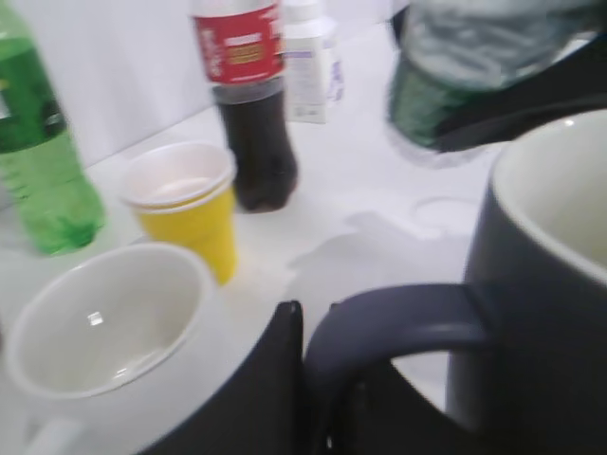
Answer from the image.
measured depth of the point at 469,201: 14.7 inches.
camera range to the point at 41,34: 16.4 inches.
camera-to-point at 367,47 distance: 28.5 inches.
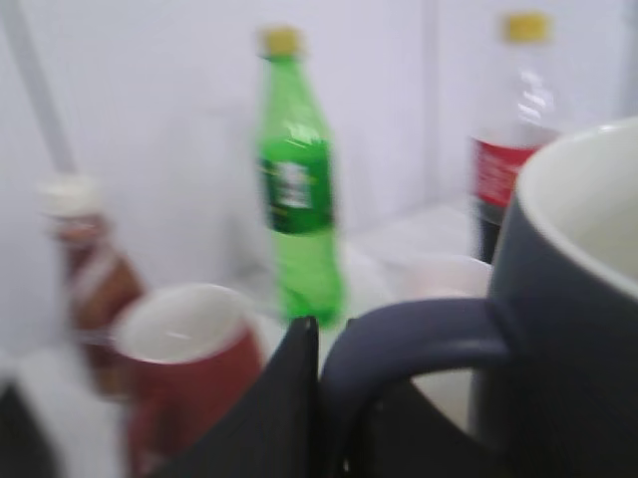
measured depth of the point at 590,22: 25.9 inches.
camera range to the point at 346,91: 19.9 inches.
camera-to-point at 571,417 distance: 2.8 inches.
